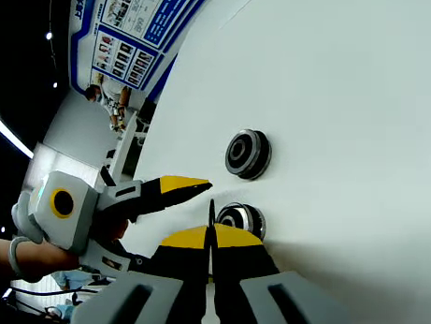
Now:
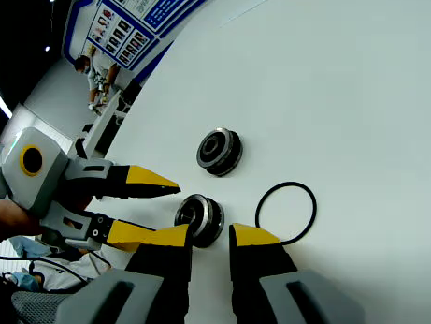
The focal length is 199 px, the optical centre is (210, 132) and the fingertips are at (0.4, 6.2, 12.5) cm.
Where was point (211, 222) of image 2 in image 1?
[252, 229]
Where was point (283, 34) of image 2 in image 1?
[285, 20]
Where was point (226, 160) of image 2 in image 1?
[257, 162]
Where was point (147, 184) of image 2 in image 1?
[181, 188]
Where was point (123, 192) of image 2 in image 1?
[158, 206]
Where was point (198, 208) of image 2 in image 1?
[237, 217]
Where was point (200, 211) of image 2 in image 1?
[239, 219]
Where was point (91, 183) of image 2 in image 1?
[125, 205]
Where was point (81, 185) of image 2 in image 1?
[115, 211]
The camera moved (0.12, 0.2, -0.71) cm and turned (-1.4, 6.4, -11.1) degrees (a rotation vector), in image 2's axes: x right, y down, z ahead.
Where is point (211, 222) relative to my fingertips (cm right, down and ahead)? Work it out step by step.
In image 1: (252, 229)
Lens distortion: too large to triangulate
Depth by eye ≈ 13.4 cm
Right of the camera ≈ 0.1 cm
Down from the camera ≈ 6.6 cm
Offset = (right, down, depth) - fingertips = (0.1, 6.6, 13.4) - (0.4, 6.2, 12.5) = (-0.3, 0.4, 0.9) cm
Between the fingers? maybe
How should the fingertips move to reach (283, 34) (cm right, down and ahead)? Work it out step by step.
In image 1: (285, 20)
Lens distortion: too large to triangulate
Depth by eye ≈ 23.4 cm
Right of the camera ≈ 10.0 cm
Down from the camera ≈ -13.3 cm
Offset = (right, down, depth) - fingertips = (10.0, -13.3, 23.4) - (0.4, 6.2, 12.5) = (9.6, -19.5, 10.9) cm
Between the fingers? no
